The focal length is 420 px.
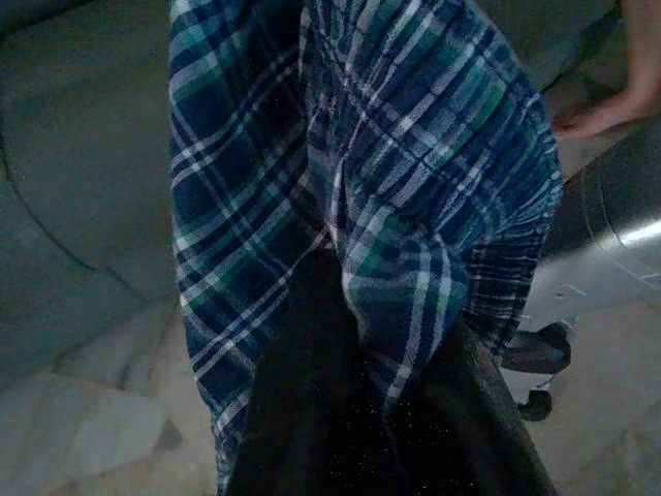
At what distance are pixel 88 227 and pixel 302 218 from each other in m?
0.53

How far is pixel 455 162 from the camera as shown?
6.7cm

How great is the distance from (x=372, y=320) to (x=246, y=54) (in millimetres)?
67

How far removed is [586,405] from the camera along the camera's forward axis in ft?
2.29

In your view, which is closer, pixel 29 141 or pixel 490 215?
pixel 490 215

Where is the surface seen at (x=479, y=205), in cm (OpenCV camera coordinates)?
(2.5, -0.7, 7.0)

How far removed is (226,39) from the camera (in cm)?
8.8

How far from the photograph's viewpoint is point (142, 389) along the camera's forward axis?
800 millimetres

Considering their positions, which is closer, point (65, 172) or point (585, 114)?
point (65, 172)

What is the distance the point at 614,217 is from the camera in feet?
0.83

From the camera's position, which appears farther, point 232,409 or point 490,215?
point 232,409

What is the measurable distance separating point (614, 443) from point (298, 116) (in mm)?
812

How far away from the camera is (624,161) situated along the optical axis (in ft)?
0.83

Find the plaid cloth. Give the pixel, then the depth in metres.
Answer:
[392,207], 0.065 metres

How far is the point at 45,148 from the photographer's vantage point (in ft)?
1.67

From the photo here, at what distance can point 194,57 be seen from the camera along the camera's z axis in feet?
0.29

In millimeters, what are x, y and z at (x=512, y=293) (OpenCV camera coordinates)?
(44, 12, 101)
